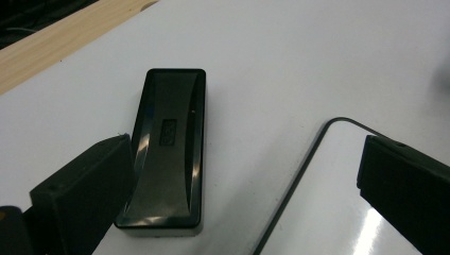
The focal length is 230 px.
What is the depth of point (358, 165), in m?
0.176
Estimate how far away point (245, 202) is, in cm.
16.2
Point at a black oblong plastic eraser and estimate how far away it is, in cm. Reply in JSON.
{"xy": [168, 154], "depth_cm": 15.2}
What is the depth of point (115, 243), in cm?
14.5
